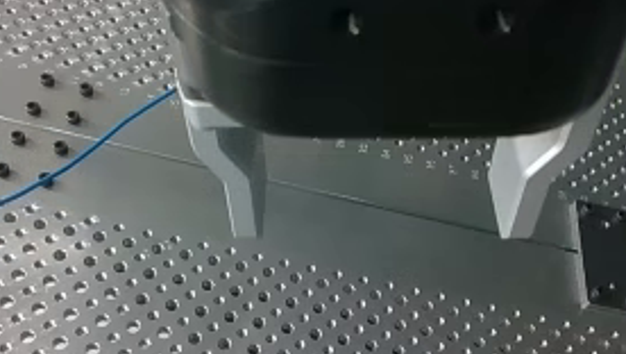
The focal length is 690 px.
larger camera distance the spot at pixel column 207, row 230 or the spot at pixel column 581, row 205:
the spot at pixel column 581, row 205
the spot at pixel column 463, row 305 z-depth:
20.1in
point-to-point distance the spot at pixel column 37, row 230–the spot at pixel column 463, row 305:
12.1in
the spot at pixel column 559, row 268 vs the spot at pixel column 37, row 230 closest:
the spot at pixel column 37, row 230
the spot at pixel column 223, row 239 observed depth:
19.7in
